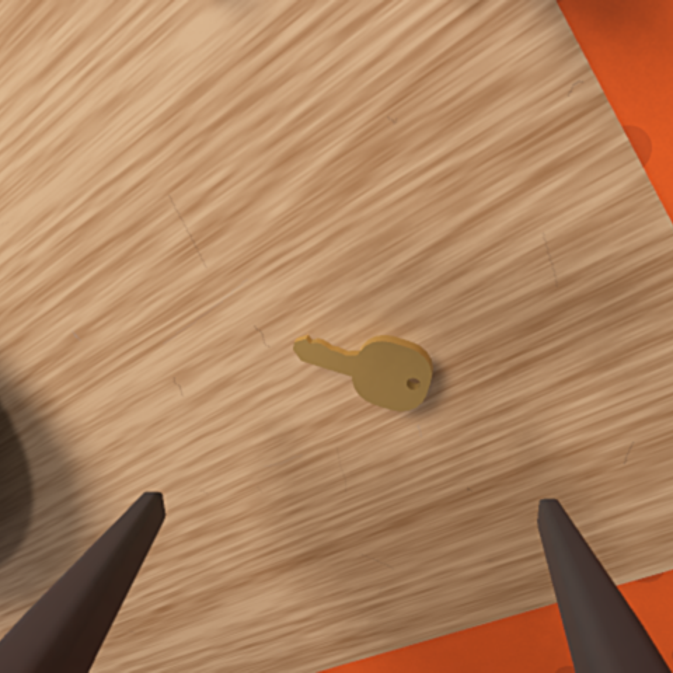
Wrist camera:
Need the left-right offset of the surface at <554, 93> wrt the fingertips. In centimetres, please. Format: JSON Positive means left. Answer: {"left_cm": -4.2}
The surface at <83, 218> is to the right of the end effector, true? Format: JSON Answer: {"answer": false}
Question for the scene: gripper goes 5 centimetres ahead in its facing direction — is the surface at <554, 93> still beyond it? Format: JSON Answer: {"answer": true}
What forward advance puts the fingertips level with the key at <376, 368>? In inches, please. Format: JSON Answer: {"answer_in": 2.9}
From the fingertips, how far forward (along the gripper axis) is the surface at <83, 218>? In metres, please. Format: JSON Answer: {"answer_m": 0.087}
